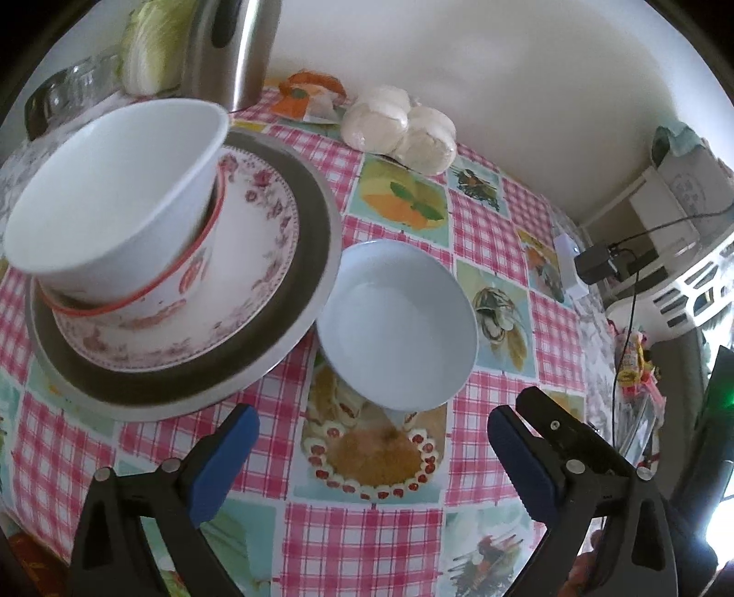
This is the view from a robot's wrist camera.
* **dist the spot at pixel [434, 525] to the spot at pixel [366, 298] (inches):** 7.2
* **dist the spot at pixel [288, 429] to the spot at pixel [340, 280] (inches):** 4.0
* **dist the spot at pixel [373, 367] to the spot at pixel [388, 191] (inches):** 8.0
* **distant one of the spot at pixel [373, 367], the spot at pixel [388, 191]:** spot at pixel [388, 191]
* **measured depth of the spot at pixel [288, 429] (inches):** 6.7
